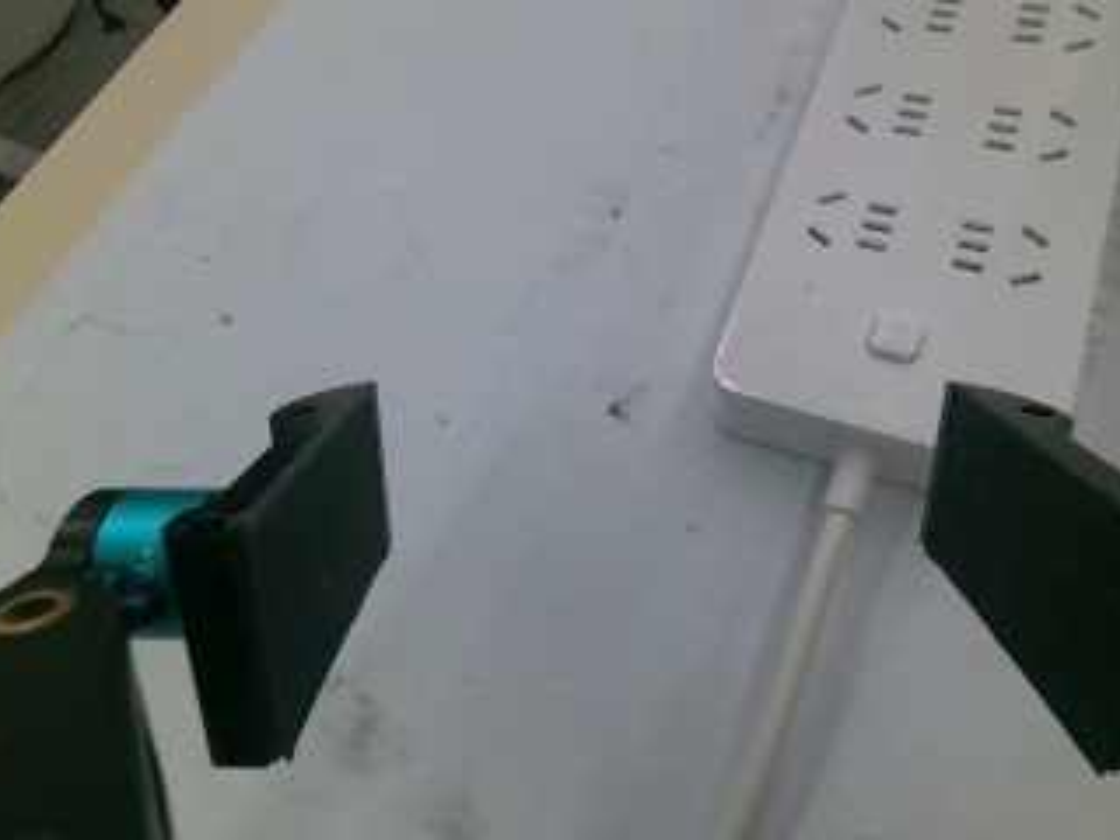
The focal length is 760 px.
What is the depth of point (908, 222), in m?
0.209
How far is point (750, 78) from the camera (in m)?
0.278
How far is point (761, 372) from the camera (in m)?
0.199
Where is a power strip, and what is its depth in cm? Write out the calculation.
Pixel: (925, 260)
Opposite edges: (775, 196), (1102, 258)
Apparent span = sqrt((1102 - 775)**2 + (258 - 196)**2) = 333 px
Real span ~ 8.6 cm
Depth = focal length * real span / apparent span = 760 * 8.6 / 333 = 19.6 cm
